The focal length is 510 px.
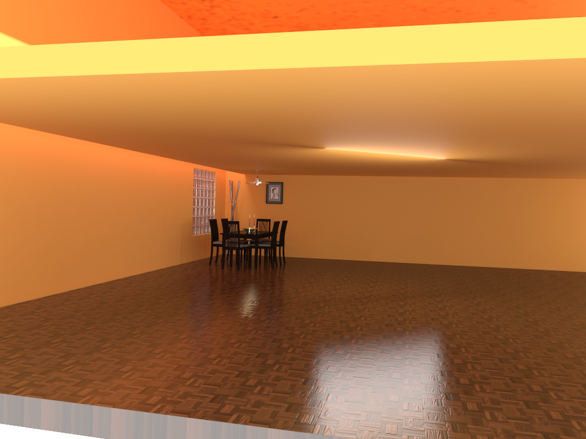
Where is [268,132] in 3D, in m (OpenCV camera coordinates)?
(-0.21, -0.77, 4.48)

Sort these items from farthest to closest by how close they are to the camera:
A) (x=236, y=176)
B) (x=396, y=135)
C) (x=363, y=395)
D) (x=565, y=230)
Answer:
(x=236, y=176)
(x=565, y=230)
(x=396, y=135)
(x=363, y=395)

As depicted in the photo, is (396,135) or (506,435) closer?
(506,435)

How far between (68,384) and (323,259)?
298 inches

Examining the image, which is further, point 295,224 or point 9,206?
point 295,224

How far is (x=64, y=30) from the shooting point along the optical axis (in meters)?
5.73

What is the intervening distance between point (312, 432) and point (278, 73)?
1.73 metres

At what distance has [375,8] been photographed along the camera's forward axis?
7940mm

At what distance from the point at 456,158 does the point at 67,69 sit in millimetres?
4800

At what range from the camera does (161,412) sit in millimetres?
2581

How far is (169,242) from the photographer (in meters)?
8.41

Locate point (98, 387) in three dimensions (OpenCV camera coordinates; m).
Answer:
(-1.11, 0.96, 2.91)

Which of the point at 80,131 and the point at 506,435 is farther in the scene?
the point at 80,131

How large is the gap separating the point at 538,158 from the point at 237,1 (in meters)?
4.92

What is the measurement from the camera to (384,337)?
4205 millimetres

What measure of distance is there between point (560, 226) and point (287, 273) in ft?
17.4

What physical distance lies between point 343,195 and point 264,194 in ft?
5.53

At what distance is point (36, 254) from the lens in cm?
542

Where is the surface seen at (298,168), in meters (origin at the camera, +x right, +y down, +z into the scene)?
(0.09, -0.88, 8.77)

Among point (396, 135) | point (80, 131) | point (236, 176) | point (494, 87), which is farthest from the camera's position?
point (236, 176)

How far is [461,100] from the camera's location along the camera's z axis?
2967mm

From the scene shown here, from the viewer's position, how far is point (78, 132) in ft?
16.0

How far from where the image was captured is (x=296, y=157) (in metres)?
6.72
